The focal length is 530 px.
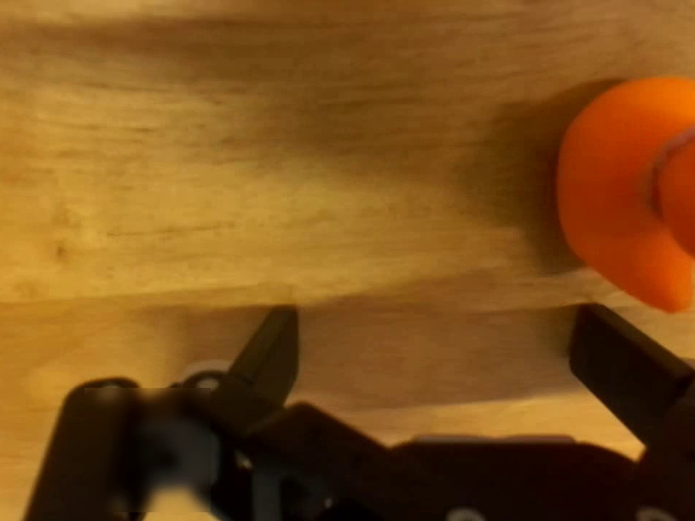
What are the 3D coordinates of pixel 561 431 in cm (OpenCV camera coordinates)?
(6.9, 5.5, 17.4)

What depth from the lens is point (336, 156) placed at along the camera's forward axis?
0.427 ft

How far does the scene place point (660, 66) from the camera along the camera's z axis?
12.6 centimetres

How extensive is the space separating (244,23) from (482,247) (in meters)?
0.08

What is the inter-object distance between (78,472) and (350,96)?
0.308ft

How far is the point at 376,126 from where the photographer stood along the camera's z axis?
0.419 feet

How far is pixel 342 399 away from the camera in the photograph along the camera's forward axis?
16.3 cm

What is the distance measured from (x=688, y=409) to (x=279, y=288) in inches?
3.74

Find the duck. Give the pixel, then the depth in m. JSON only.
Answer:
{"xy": [631, 181], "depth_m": 0.110}

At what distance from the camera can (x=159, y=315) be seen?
0.15 metres

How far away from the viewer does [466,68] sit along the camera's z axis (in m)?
0.12

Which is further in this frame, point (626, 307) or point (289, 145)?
point (626, 307)

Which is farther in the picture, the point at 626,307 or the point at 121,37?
the point at 626,307

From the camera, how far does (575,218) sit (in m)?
0.12

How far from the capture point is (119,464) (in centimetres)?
8.6

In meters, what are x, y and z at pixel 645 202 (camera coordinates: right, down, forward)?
(0.060, -0.012, 0.109)

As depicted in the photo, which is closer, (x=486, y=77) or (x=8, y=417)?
(x=486, y=77)

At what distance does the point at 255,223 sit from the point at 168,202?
2.2 centimetres
